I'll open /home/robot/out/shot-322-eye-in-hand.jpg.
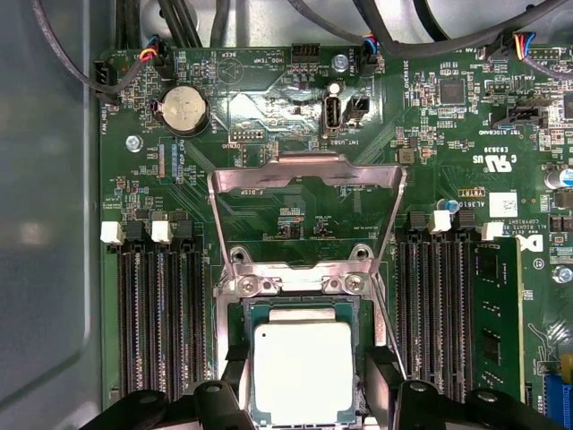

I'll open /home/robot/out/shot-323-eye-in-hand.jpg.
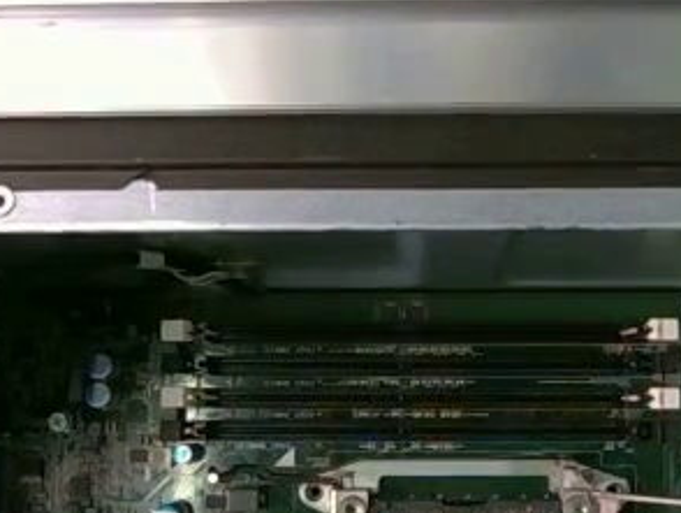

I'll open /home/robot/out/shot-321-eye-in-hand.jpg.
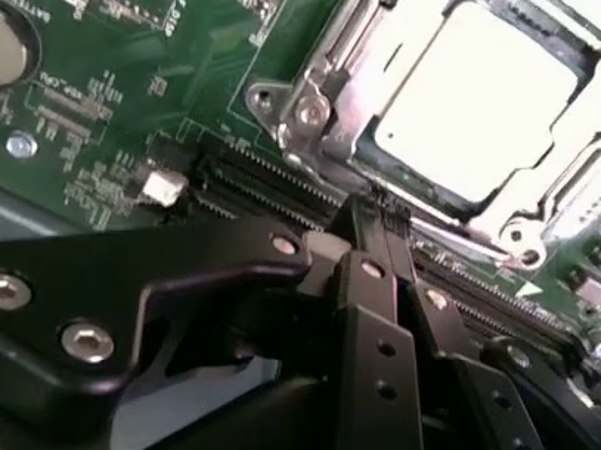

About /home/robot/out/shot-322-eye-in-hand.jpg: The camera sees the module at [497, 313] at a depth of 5.5 inches.
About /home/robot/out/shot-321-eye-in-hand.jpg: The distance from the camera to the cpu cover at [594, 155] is 6.2 inches.
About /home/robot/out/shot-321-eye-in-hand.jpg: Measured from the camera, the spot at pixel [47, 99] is 6.4 inches away.
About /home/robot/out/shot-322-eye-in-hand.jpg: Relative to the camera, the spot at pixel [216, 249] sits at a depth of 6.3 inches.
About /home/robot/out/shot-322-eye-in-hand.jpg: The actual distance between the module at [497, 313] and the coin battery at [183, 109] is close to 6.1 inches.
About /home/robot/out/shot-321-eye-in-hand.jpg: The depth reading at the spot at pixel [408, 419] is 3.0 inches.
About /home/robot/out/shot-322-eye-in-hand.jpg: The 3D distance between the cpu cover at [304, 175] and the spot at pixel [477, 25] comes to 4.7 inches.
